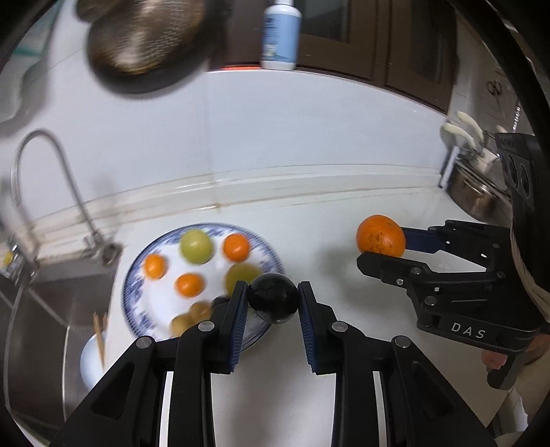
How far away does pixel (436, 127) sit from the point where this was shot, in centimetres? 41.2
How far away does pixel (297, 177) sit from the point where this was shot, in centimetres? 40.8
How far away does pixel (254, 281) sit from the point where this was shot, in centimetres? 12.1
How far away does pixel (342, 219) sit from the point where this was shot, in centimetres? 38.2
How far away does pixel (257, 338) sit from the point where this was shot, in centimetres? 20.1
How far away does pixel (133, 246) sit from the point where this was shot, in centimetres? 30.6
